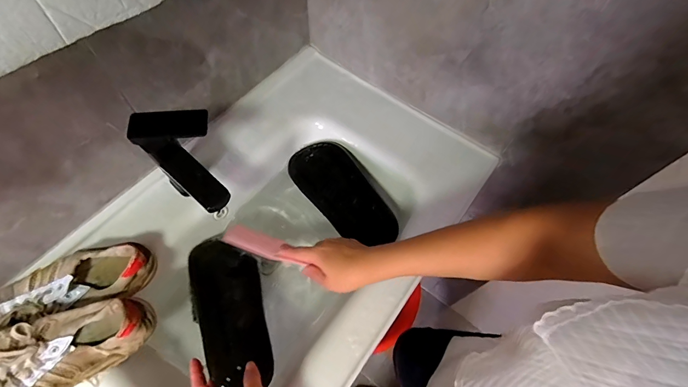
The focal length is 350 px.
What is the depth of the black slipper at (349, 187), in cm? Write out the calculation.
Edge pixels: (305, 146), (389, 242)
Real size across the view ≈ 23.5 cm
Apparent size = √((389 − 305)² + (242 − 146)²) = 128 px
Distance from the camera = focal length × real size ÷ apparent size = 350 × 23.5 ÷ 128 = 64.3 cm
